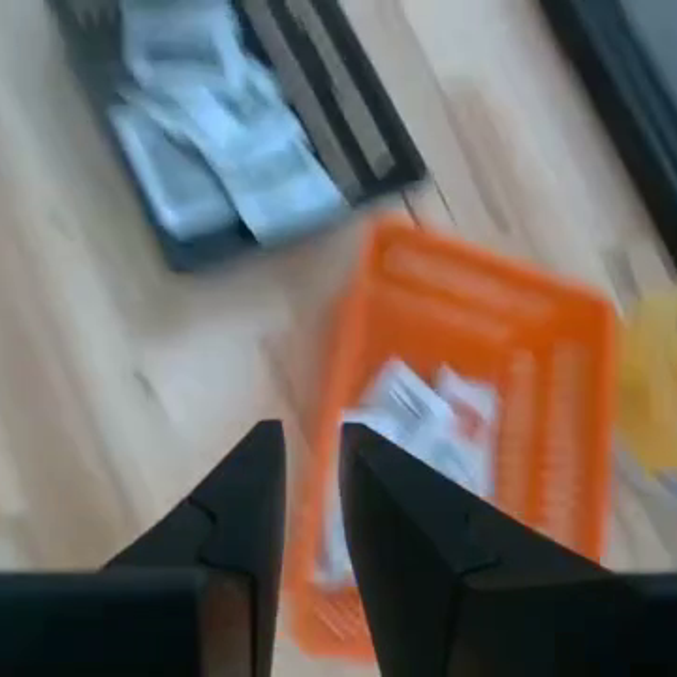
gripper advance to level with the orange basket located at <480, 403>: 15.2 cm.
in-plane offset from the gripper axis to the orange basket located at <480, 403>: Right by 9.2 cm / down by 6.7 cm.
